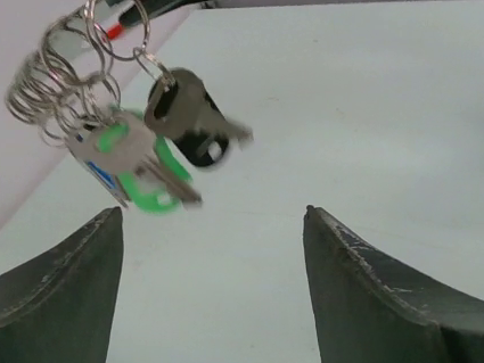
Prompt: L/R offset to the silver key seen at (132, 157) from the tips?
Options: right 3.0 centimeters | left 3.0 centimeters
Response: left 3.0 centimeters

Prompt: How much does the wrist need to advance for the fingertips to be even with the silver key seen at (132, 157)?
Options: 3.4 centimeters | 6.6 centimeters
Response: 3.4 centimeters

